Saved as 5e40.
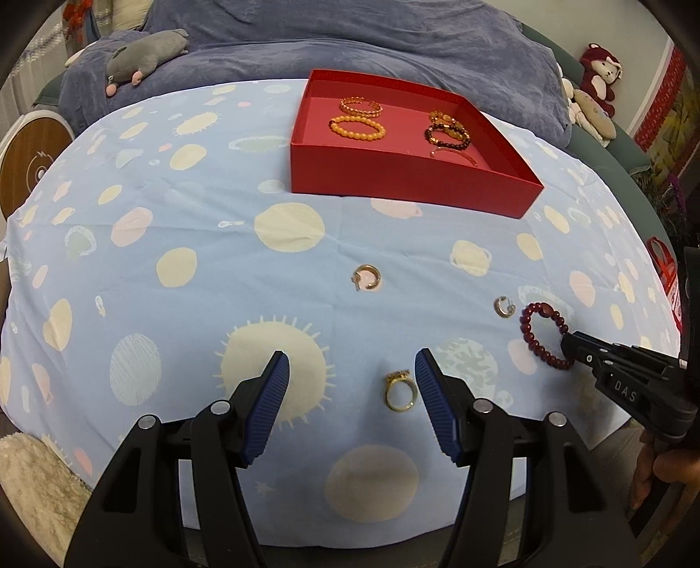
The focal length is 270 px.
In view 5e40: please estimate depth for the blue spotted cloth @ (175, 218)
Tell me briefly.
The blue spotted cloth @ (175, 218) lies at roughly 186 mm from the camera.
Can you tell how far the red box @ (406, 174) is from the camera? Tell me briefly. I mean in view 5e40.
In camera coordinates, the red box @ (406, 174) has a depth of 200 mm.
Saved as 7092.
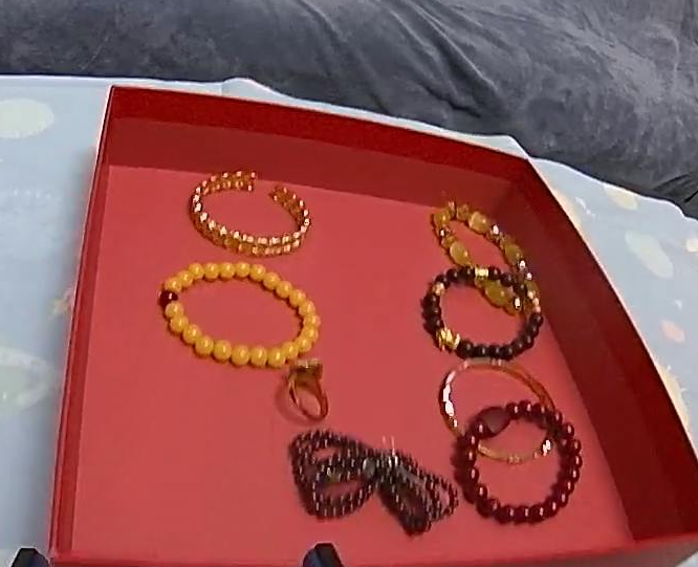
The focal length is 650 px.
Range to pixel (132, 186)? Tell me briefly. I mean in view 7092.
The z-distance from the camera to pixel (132, 186) is 314 mm.
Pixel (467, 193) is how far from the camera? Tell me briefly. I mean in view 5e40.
Looking through the camera, pixel (467, 193) is about 218 mm away.
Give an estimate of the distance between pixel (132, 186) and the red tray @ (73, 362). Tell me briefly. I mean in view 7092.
Pixel (132, 186) and the red tray @ (73, 362) sit about 161 mm from each other.
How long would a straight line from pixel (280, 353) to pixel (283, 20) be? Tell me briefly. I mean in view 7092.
Going straight from pixel (280, 353) to pixel (283, 20) covers 661 mm.
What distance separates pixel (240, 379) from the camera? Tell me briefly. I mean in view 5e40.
From the lens, pixel (240, 379) is about 135 mm away.
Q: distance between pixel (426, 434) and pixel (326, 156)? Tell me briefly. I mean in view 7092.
In the real scene, pixel (426, 434) and pixel (326, 156) are separated by 163 mm, point to point.
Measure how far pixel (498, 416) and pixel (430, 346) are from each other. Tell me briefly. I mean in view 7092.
The straight-line distance between pixel (498, 416) and pixel (430, 346) is 48 mm.
